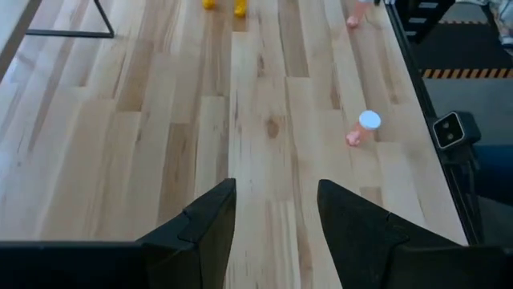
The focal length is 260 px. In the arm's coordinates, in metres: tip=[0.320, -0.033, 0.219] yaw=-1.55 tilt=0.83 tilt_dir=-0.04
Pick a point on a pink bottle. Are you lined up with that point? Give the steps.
Pink bottle: at (367, 124)
Spot straight below the gripper: (255, 249)
Offset right in the image ~ 0.143 m
Offset up in the image ~ 0.145 m
Image right, in the arm's axes = (cos(yaw), sin(yaw)) = (cos(-1.55), sin(-1.55)) = (0.021, -1.000)
Image up, in the arm's axes = (-sin(yaw), cos(yaw)) = (1.000, 0.021)
Move = offset right * image right + offset up * image up = 0.143 * (0.021, -1.000) + 0.145 * (1.000, 0.021) = (0.148, -0.140) m
Goal = tip + move = (0.320, -0.033) + (0.148, -0.140) = (0.468, -0.173) m
Distance to move = sqrt(0.148**2 + (-0.140)**2) = 0.204 m
Lined up (within 0.02 m)? 0.204 >= 0.02, so no
